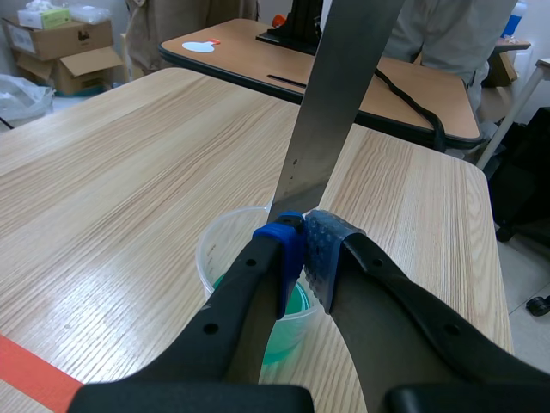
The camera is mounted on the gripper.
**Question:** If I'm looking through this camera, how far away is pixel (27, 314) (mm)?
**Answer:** 256 millimeters

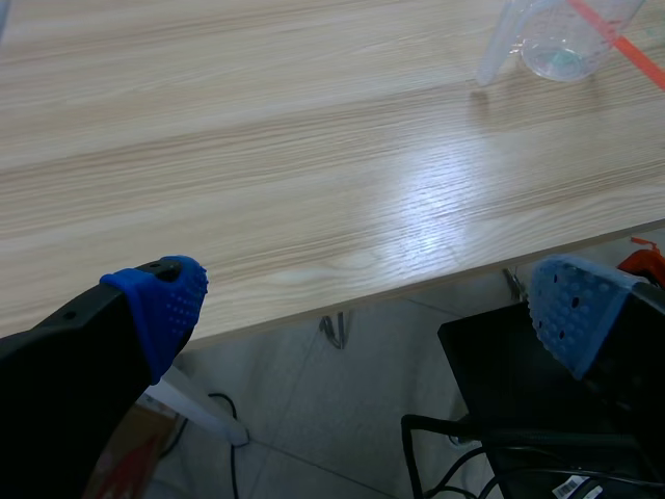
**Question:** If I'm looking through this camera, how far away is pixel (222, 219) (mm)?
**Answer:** 329 millimeters

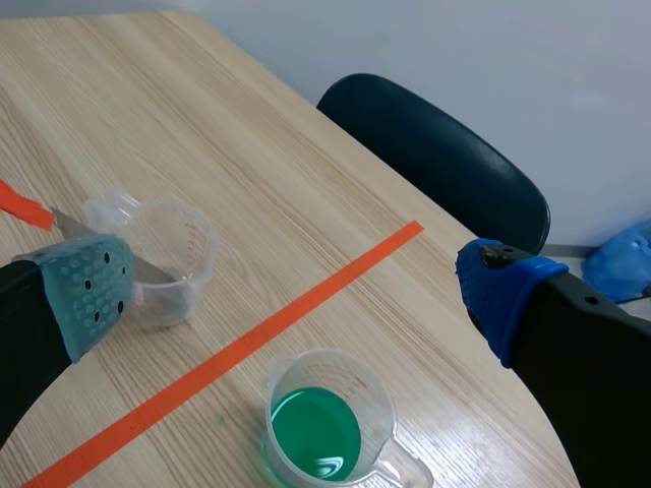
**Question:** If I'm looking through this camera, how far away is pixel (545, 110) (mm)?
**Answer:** 1129 millimeters

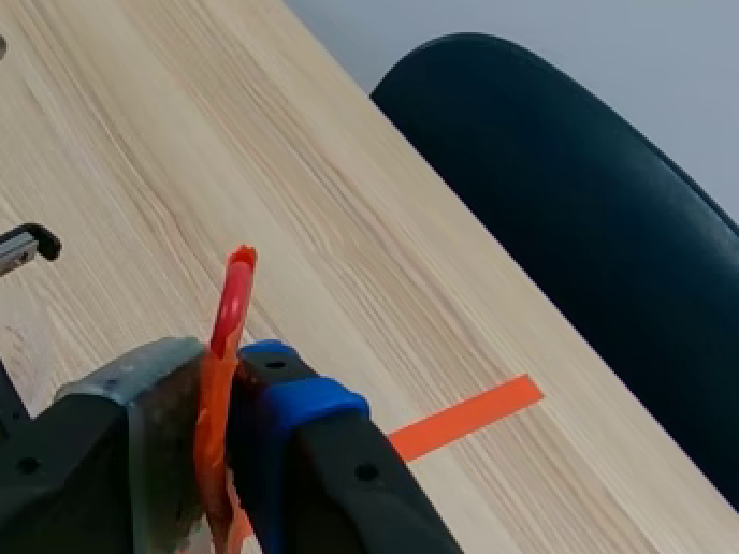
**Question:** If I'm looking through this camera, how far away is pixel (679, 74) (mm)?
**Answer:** 1021 millimeters

